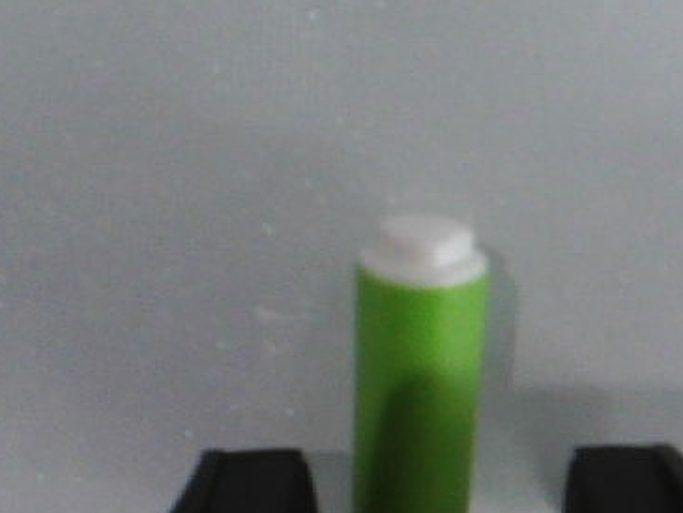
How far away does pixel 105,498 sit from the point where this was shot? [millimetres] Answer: about 130 millimetres
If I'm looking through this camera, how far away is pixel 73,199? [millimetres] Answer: about 120 millimetres
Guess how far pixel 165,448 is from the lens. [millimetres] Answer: about 127 millimetres
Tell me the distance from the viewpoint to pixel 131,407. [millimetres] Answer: about 126 millimetres
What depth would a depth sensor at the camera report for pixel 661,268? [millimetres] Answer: about 111 millimetres
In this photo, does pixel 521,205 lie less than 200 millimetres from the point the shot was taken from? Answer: yes
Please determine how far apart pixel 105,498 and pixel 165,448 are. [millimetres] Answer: about 12 millimetres
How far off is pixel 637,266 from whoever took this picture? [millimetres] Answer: about 111 millimetres
